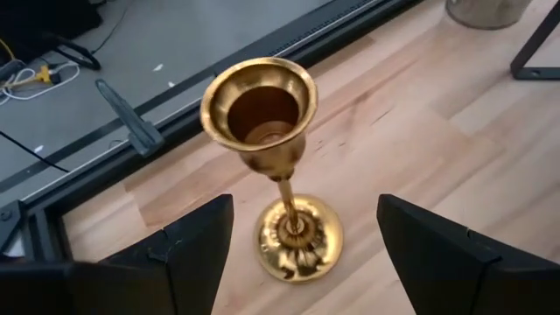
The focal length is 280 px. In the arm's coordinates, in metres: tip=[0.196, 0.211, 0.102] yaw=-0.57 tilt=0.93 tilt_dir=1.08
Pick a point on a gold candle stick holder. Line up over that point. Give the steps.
Gold candle stick holder: at (259, 100)
Spot straight below the gripper: (308, 209)
Error right in the picture ≈ -0.013 m
Error up in the picture ≈ 0.025 m
Picture right, in the arm's axes = (cos(yaw), sin(yaw)) = (cos(-0.57), sin(-0.57)) = (0.842, -0.540)
Picture up, in the arm's axes = (-sin(yaw), cos(yaw)) = (0.540, 0.842)
Move = error right × picture right + error up × picture up = -0.013 × (0.842, -0.540) + 0.025 × (0.540, 0.842) = (0.003, 0.028) m
New position = tip + move = (0.196, 0.211) + (0.003, 0.028) = (0.199, 0.239) m
Length of the move = √(0.003² + 0.028²) = 0.028 m
Lined up already (within 0.02 m)? 0.028 ≥ 0.02, so no
